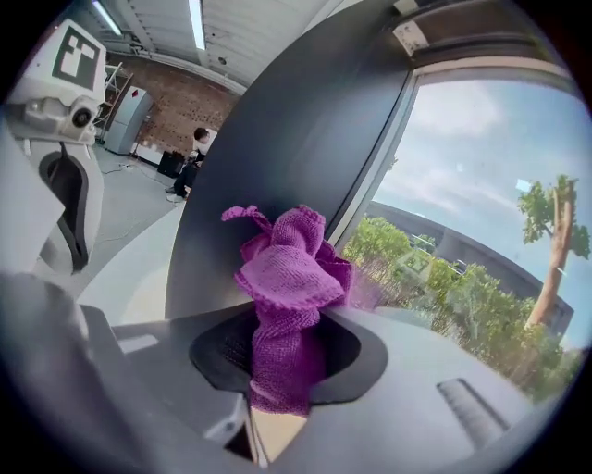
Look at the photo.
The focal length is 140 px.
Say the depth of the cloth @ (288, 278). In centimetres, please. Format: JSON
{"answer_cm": 6.9}
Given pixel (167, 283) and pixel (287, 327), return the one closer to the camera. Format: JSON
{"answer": "pixel (287, 327)"}
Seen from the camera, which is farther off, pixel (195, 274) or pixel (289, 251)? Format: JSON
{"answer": "pixel (195, 274)"}
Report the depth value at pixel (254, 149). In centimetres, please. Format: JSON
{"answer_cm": 8.2}
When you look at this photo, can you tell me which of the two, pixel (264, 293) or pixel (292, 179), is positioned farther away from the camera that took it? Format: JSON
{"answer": "pixel (292, 179)"}
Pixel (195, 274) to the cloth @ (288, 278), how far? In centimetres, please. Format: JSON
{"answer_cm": 8.5}
